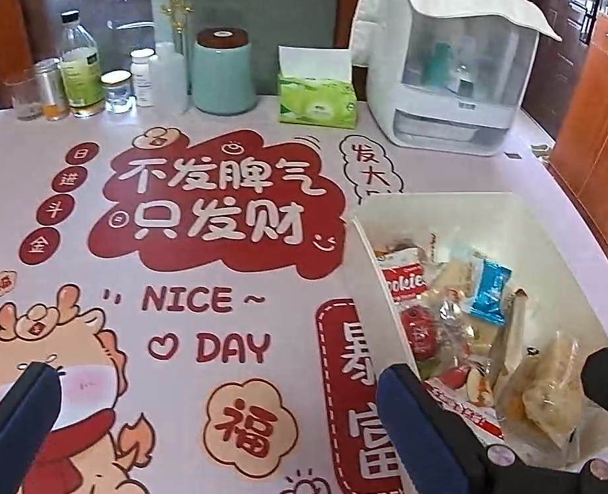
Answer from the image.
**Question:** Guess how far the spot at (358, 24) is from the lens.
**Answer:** 23.7 inches

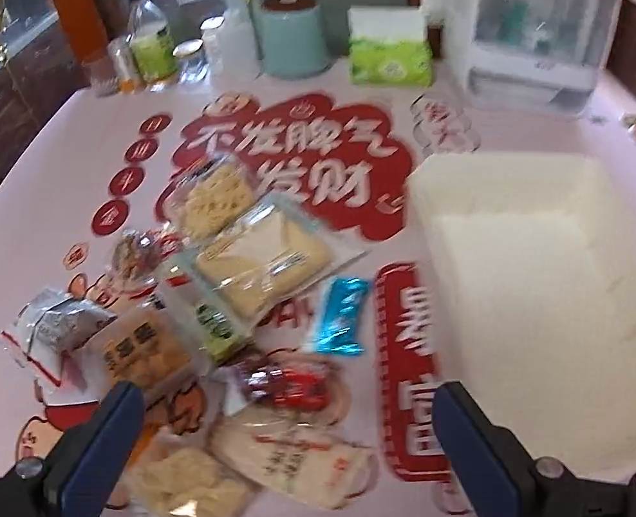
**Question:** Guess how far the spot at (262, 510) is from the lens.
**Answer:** 10.0 inches

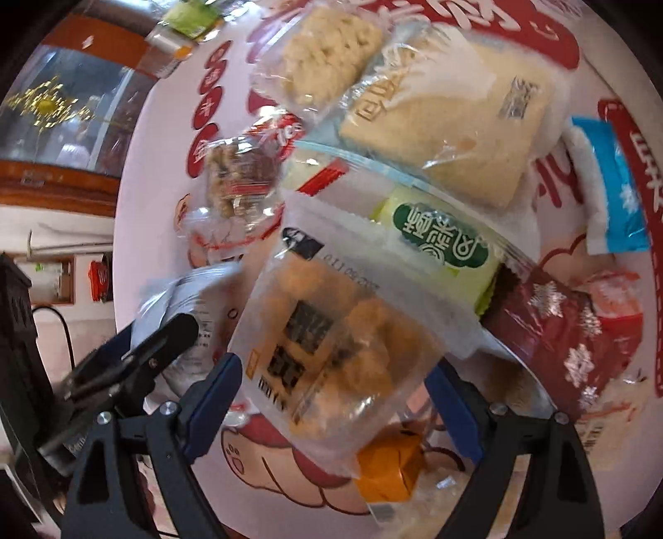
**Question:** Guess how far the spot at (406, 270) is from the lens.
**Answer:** 3.4 inches

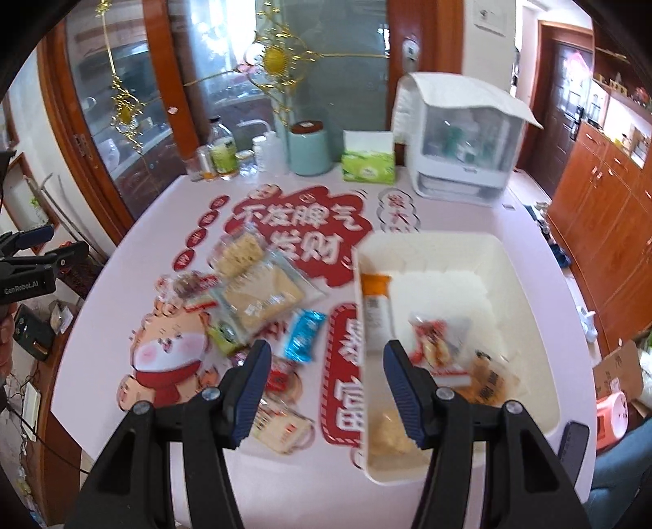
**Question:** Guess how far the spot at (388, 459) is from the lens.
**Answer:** 8.3 inches

